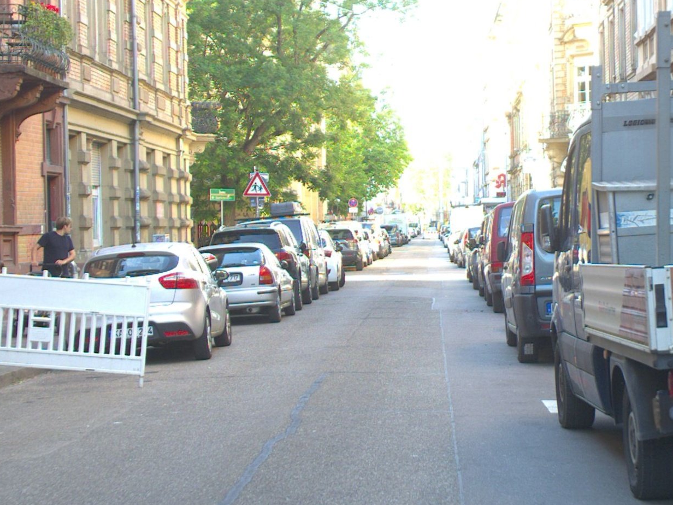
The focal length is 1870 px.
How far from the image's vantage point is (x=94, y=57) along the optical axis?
124ft

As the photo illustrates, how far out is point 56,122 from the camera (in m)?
34.1

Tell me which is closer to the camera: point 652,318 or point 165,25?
point 652,318

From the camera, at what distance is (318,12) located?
216ft

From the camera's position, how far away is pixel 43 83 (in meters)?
30.6

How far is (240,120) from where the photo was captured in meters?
65.1

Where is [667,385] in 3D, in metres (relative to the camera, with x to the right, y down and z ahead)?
(1.73, 0.69, 9.73)

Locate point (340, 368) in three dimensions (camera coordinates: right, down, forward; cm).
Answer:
(4, 120, 1950)

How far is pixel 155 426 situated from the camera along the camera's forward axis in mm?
14360

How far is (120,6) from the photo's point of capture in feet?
137

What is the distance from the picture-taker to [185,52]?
5052 centimetres

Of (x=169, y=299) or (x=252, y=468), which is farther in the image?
(x=169, y=299)

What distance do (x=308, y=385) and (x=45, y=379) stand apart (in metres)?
4.18

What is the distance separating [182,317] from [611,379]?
11.1m

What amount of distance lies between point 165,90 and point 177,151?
9.93 feet

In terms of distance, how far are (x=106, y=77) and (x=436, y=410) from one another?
24.9 metres

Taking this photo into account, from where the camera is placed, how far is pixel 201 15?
54229 mm

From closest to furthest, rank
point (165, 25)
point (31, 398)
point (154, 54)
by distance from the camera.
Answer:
1. point (31, 398)
2. point (154, 54)
3. point (165, 25)

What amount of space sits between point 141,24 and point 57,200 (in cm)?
1088

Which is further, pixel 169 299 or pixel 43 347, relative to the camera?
pixel 169 299

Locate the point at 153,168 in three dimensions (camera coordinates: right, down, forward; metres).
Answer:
(-4.32, -1.97, 44.44)

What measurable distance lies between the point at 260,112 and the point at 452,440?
56673mm

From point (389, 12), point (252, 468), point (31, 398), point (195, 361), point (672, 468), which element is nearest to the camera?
point (672, 468)
